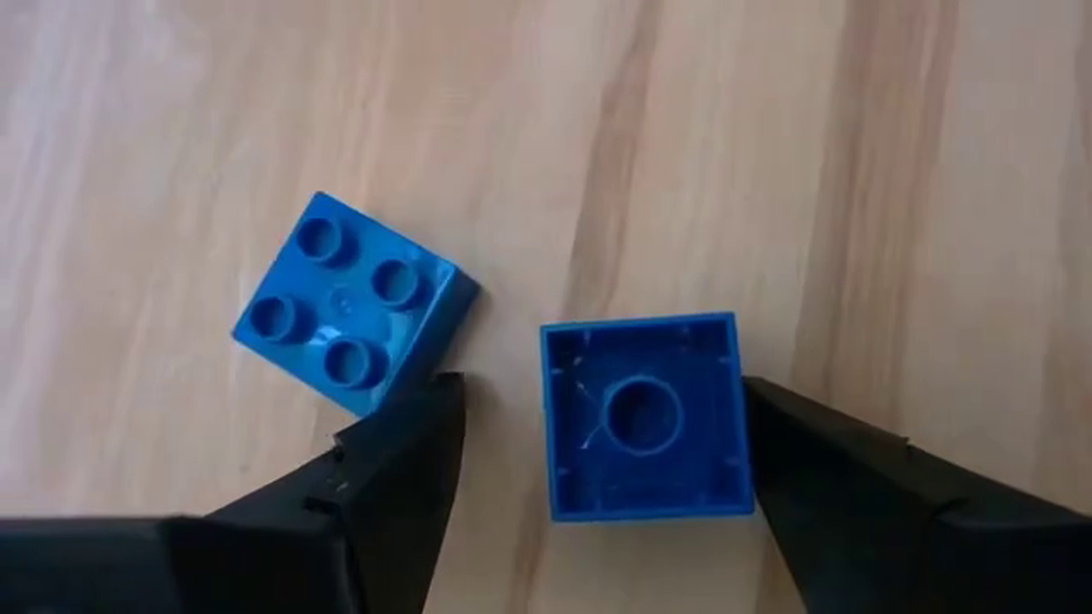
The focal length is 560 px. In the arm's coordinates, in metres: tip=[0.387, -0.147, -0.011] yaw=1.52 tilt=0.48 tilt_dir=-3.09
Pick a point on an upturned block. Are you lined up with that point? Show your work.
Upturned block: pixel (645, 418)
Spot straight below the gripper: (601, 408)
Offset right in the image ~ 0.007 m
Offset up in the image ~ -0.001 m
Image right, in the arm's axes = (cos(yaw), sin(yaw)) = (cos(1.52), sin(1.52)) = (0.051, 0.999)
Image up, in the arm's axes = (-sin(yaw), cos(yaw)) = (-0.999, 0.051)
Move = offset right * image right + offset up * image up = 0.007 * (0.051, 0.999) + (-0.001) * (-0.999, 0.051) = (0.001, 0.007) m
Target = tip + move = (0.387, -0.147) + (0.001, 0.007) = (0.388, -0.140) m
Distance to move = sqrt(0.001**2 + 0.007**2) = 0.007 m
Lined up (within 0.02 m)? 0.007 < 0.02, so yes
